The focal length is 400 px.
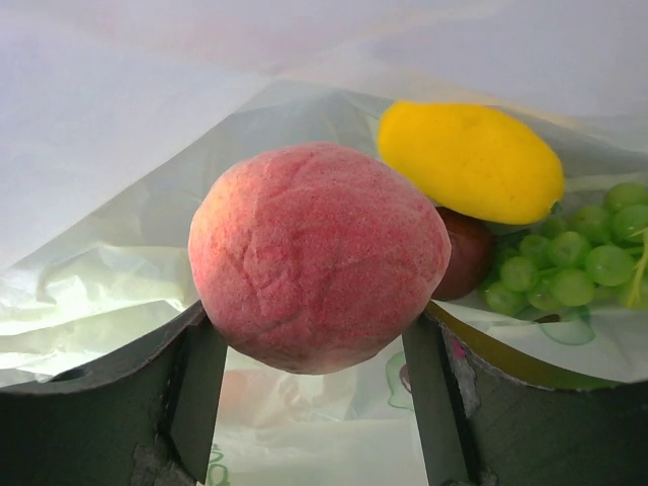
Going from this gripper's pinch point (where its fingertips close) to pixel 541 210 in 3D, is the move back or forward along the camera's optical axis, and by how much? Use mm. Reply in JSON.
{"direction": "forward", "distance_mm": 45}

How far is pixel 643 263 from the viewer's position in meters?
0.186

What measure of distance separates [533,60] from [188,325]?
24.2 centimetres

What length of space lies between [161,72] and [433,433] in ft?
1.040

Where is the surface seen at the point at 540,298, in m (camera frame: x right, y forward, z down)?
(0.118, 0.214, 0.029)

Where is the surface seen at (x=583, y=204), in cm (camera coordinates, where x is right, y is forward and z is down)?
(14.6, 21.9, -2.2)

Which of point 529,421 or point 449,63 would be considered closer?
point 529,421

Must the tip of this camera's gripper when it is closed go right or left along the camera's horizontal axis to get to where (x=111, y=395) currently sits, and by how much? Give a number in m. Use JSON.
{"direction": "left", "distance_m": 0.032}

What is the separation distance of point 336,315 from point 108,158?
0.989ft

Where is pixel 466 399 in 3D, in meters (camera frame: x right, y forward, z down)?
(0.030, 0.082, 0.033)

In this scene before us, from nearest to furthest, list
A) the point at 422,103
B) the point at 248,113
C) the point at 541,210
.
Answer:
the point at 541,210, the point at 422,103, the point at 248,113

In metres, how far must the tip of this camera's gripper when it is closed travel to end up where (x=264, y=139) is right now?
0.194

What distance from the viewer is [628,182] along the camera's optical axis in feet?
0.672

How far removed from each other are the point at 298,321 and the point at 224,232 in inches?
1.11

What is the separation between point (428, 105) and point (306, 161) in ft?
0.515

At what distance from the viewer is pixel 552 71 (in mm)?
227

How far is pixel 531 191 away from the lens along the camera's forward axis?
0.629ft

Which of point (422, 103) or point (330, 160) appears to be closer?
point (330, 160)

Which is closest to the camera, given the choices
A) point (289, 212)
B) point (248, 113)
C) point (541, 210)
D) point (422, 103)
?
point (289, 212)

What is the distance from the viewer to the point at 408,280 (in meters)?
0.100

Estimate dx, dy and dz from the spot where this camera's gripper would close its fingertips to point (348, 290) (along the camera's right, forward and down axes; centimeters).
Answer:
(0.8, -5.5, -1.0)

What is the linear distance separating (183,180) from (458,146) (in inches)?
8.12

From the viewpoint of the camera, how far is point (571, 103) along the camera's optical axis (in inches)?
8.77

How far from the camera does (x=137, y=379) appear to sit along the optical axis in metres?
0.073

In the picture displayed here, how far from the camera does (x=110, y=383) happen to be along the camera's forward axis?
6.7 centimetres

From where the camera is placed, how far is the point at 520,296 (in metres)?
0.220

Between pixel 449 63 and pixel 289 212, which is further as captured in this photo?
pixel 449 63
